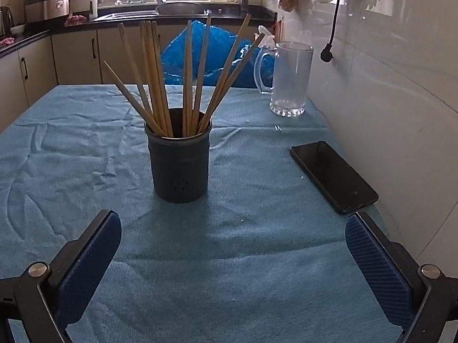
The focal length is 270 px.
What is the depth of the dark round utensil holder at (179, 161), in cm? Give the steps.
True span ≈ 7.1 cm
Edges: (150, 164), (208, 162)
Apparent span = √((208 - 150)² + (164 - 162)²) = 58 px
Depth = focal length · true span / apparent span = 270 · 7.1 / 58 = 33.1 cm
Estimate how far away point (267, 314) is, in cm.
21.5
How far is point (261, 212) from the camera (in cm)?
33.6
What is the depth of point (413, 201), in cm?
39.7
